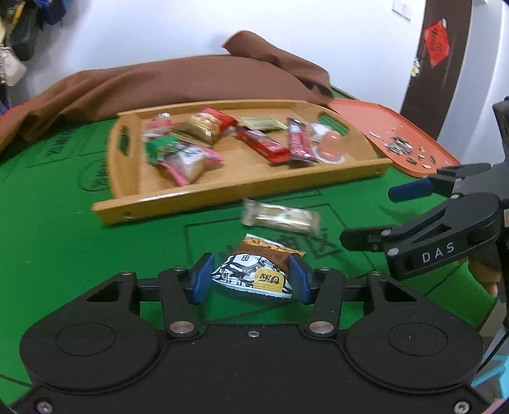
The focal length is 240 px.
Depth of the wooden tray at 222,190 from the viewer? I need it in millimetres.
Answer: The wooden tray at 222,190 is at a depth of 221 millimetres.
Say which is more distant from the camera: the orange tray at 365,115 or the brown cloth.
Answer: When the orange tray at 365,115 and the brown cloth are compared by camera distance, the farther is the orange tray.
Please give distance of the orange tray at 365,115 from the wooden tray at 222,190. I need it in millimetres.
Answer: The direct distance between the orange tray at 365,115 and the wooden tray at 222,190 works out to 502 millimetres.
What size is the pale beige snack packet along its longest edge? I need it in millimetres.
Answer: Along its longest axis, the pale beige snack packet measures 77 millimetres.
